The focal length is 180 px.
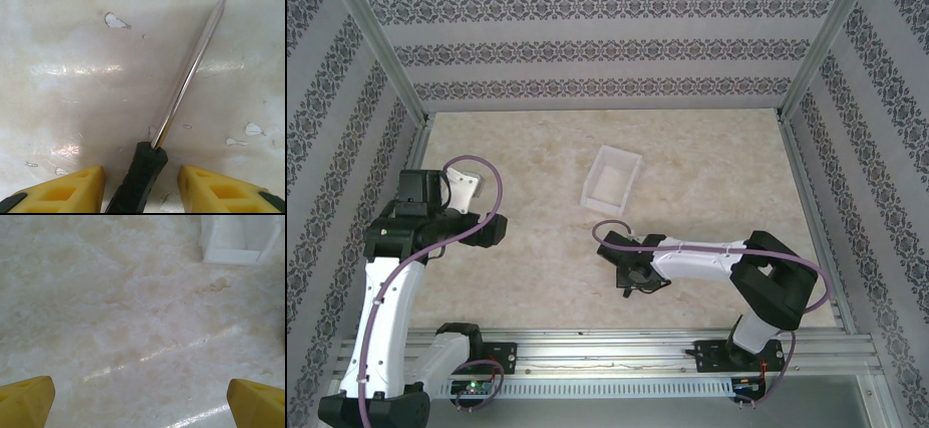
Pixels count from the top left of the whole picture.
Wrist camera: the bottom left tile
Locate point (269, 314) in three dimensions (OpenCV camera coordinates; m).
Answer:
(0.267, -0.016, 0.356)

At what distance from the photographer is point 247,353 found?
1.108ft

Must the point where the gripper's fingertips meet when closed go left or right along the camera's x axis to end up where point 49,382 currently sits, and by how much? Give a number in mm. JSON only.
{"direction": "left", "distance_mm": 47}

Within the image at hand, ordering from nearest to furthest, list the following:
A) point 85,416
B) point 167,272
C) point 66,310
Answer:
point 85,416, point 66,310, point 167,272

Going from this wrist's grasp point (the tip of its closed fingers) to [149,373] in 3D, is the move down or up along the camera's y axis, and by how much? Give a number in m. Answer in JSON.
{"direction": "down", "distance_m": 0.059}

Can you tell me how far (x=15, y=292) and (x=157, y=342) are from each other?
297 millimetres

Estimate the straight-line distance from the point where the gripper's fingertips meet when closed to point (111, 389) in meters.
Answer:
0.243

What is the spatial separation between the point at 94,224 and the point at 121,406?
0.379 meters

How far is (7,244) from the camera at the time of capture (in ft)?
1.199

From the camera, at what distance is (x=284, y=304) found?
0.362 meters

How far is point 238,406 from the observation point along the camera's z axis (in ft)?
0.283

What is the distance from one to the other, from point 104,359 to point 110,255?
0.217 meters

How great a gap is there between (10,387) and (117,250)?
349mm

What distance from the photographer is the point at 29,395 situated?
0.073 meters

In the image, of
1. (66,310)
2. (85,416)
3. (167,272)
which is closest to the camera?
(85,416)

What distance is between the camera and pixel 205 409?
12.36 inches

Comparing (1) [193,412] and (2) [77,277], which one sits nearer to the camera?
(1) [193,412]

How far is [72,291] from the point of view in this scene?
0.349 m

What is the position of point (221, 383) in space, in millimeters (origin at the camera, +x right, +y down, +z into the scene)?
(153, 113, 325)

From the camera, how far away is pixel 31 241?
369 mm

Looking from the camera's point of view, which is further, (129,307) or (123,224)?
(123,224)

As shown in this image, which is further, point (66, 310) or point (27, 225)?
point (27, 225)

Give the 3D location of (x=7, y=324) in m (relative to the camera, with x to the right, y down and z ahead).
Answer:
(-0.252, 0.004, 0.331)

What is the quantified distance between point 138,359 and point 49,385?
0.801 ft

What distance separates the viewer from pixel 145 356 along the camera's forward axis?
0.329 metres

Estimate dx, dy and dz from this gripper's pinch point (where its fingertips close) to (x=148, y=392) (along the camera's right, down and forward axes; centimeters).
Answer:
(1.5, 9.3, 22.2)

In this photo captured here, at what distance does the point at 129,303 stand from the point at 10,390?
0.942 ft
